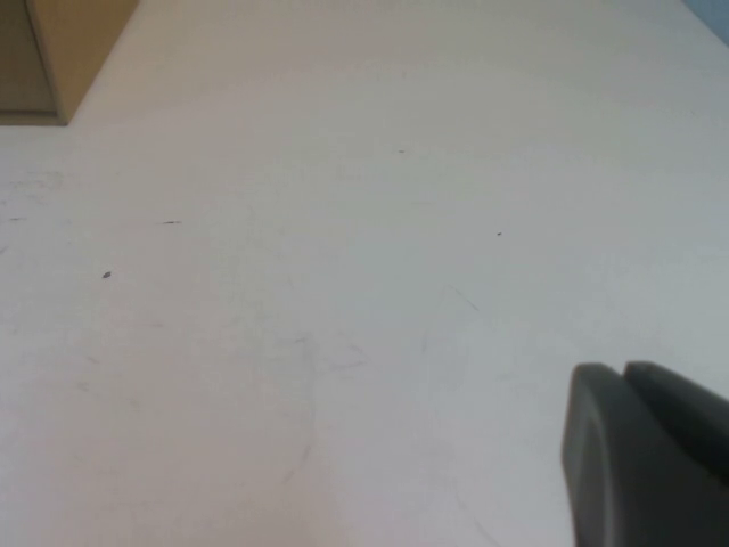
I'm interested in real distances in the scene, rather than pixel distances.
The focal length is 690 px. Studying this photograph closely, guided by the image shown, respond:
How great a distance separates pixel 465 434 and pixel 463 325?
0.058 meters

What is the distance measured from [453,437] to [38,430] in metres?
0.158

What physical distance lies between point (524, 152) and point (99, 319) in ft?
0.844

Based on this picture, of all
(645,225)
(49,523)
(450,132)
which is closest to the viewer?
(49,523)

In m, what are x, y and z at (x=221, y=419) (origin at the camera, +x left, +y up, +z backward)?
(0.052, -0.054, -0.267)

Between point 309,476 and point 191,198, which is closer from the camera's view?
point 309,476

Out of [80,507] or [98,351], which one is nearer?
[80,507]

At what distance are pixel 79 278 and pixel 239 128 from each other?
0.151 metres

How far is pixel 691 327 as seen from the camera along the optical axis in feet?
1.008

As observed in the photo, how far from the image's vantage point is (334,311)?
0.311 meters

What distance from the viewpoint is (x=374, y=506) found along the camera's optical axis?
241 millimetres

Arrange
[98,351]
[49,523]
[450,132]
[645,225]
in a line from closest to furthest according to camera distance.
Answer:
[49,523], [98,351], [645,225], [450,132]

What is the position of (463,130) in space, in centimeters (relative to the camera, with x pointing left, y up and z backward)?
(-6.7, 9.5, -43.2)

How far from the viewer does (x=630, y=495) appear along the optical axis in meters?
0.074

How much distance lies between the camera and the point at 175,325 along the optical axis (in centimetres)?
30.4

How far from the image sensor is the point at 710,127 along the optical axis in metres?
0.438

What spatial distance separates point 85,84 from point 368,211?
22.3cm

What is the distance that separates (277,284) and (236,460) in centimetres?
9.6

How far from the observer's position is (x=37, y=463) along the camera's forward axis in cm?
25.2

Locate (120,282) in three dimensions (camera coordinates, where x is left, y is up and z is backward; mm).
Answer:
(110, 0, -324)

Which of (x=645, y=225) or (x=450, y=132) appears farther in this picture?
(x=450, y=132)

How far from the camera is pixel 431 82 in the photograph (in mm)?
479

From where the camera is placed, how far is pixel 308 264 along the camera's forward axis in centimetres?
33.5
